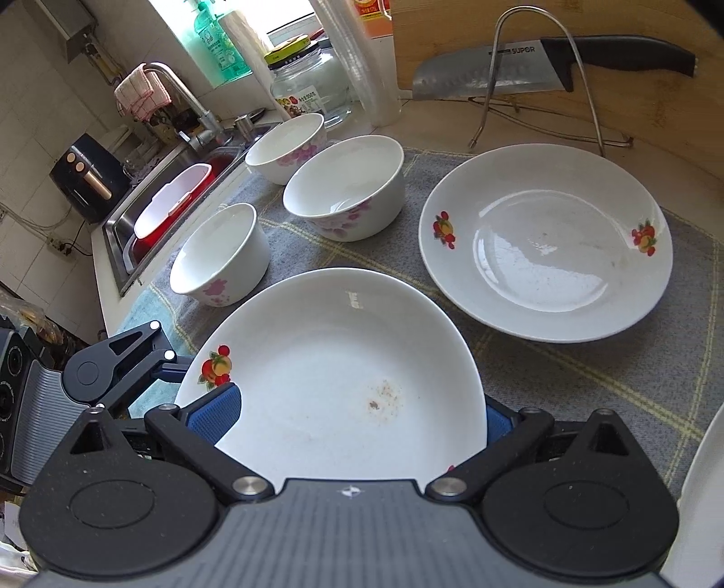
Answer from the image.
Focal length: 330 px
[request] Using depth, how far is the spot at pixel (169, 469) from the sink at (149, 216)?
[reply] About 71.2 centimeters.
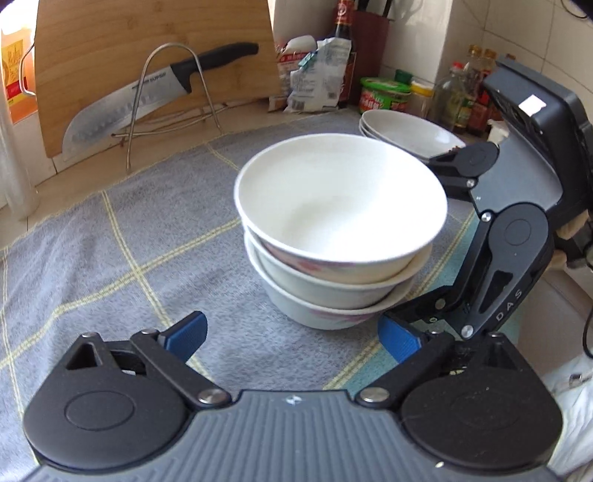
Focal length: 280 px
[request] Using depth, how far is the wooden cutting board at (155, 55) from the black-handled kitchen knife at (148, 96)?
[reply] About 5.9 centimeters.
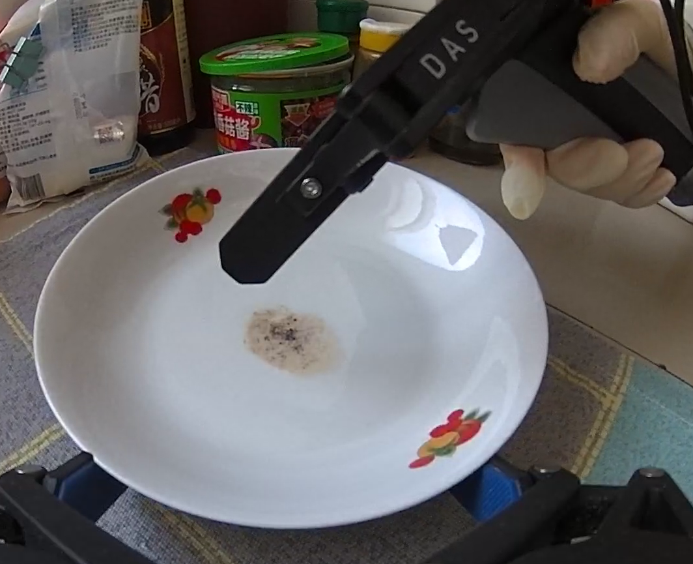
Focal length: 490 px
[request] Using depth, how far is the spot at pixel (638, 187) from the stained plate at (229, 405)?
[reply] About 17.9 centimeters.
